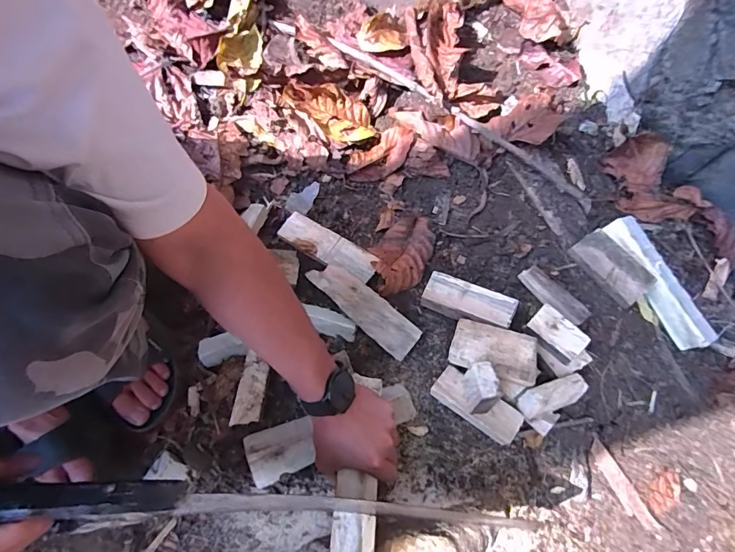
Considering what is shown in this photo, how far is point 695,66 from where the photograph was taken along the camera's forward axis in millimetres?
605

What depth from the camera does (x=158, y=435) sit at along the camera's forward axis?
53.0 centimetres

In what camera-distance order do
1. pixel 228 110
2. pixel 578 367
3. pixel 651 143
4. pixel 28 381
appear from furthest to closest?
pixel 228 110
pixel 651 143
pixel 578 367
pixel 28 381

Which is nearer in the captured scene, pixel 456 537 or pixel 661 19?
pixel 456 537

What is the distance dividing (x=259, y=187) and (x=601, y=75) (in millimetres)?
602

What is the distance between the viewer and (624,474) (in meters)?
0.541

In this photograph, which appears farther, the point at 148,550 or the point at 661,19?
the point at 661,19

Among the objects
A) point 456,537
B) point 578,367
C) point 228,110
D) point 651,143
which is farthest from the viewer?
point 228,110

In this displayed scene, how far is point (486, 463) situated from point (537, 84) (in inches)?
23.47

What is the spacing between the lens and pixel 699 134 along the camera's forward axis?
0.618m

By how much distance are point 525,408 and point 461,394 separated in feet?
0.252

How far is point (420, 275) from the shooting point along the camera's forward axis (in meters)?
0.613

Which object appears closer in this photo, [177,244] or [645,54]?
[177,244]

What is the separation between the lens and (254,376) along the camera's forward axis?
0.541 metres

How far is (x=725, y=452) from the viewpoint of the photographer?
0.541 m

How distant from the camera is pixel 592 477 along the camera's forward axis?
542 millimetres

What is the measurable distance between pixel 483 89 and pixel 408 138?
0.433 ft

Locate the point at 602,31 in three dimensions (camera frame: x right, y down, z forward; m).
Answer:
(0.389, -0.407, 0.741)

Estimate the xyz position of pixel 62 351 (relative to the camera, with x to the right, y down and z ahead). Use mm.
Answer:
(-141, 35, 189)

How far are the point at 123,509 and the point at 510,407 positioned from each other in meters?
0.428

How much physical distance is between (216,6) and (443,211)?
1.838 feet

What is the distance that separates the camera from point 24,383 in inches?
7.04

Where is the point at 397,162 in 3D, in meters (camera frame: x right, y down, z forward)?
(0.046, -0.184, 0.696)
